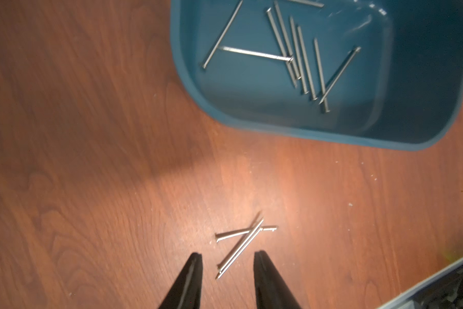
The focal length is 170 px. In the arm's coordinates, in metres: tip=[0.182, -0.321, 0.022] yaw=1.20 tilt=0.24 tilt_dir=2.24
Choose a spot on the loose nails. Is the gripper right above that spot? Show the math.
Loose nails: pixel (243, 245)
Going straight down, the gripper lands at: (220, 181)
Error right in the picture: about 0.026 m
Error up in the picture: about -0.077 m
Picture right, in the arm's axes = (cos(yaw), sin(yaw)) = (cos(1.20), sin(1.20)) = (0.362, 0.932)
Picture up, in the arm's axes = (-sin(yaw), cos(yaw)) = (-0.932, 0.362)
Move = error right * picture right + error up * picture up = 0.026 * (0.362, 0.932) + (-0.077) * (-0.932, 0.362) = (0.081, -0.004) m
Goal = tip + move = (0.182, -0.321) + (0.081, -0.004) = (0.263, -0.325) m
Distance to move = sqrt(0.081^2 + (-0.004)^2) = 0.081 m
Lined up (within 0.02 m)? 0.081 >= 0.02, so no
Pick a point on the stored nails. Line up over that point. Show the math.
Stored nails: pixel (305, 59)
Going straight down, the gripper lands at: (220, 181)
Error right in the picture: about 0.101 m
Error up in the picture: about 0.121 m
Picture right, in the arm's axes = (cos(yaw), sin(yaw)) = (cos(1.20), sin(1.20)) = (0.362, 0.932)
Picture up, in the arm's axes = (-sin(yaw), cos(yaw)) = (-0.932, 0.362)
Move = error right * picture right + error up * picture up = 0.101 * (0.362, 0.932) + 0.121 * (-0.932, 0.362) = (-0.076, 0.138) m
Goal = tip + move = (0.182, -0.321) + (-0.076, 0.138) = (0.106, -0.183) m
Distance to move = sqrt((-0.076)^2 + 0.138^2) = 0.158 m
Lined up to begin with (within 0.02 m)? 0.158 >= 0.02, so no
